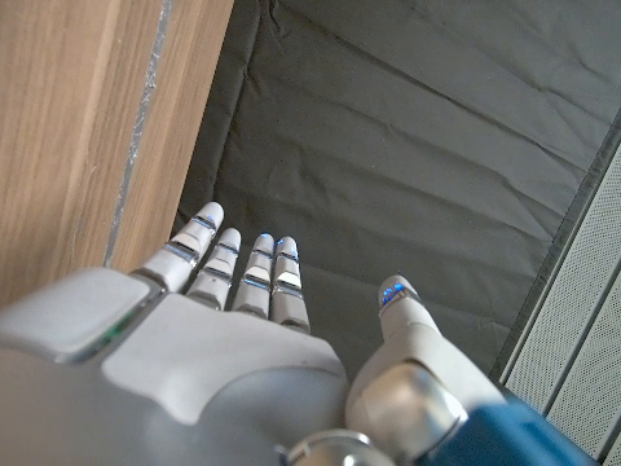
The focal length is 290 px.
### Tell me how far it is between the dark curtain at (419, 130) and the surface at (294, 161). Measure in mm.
256

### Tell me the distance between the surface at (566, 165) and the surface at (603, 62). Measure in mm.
193

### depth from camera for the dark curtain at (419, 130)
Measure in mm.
591

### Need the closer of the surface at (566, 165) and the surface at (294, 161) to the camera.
surface at (294, 161)

